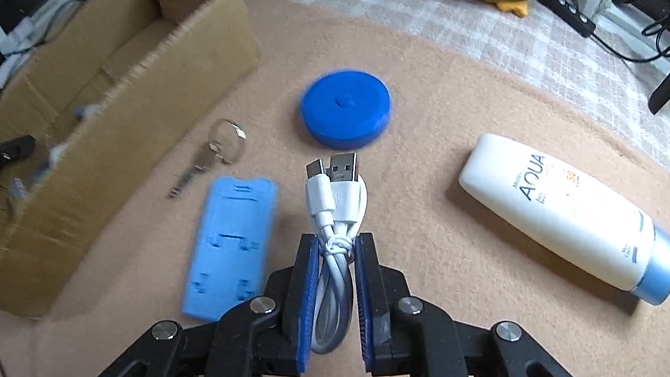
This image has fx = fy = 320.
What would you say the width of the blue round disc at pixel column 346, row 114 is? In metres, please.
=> ~0.050 metres
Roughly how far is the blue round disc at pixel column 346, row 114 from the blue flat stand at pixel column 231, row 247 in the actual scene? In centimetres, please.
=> ~9.0 centimetres
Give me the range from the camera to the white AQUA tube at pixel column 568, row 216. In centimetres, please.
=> ~11.7 centimetres
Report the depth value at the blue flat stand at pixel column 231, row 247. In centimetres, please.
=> ~14.7 centimetres
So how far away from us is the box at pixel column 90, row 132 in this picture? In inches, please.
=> ~4.8 inches
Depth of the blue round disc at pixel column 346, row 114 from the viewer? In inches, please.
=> ~6.7 inches
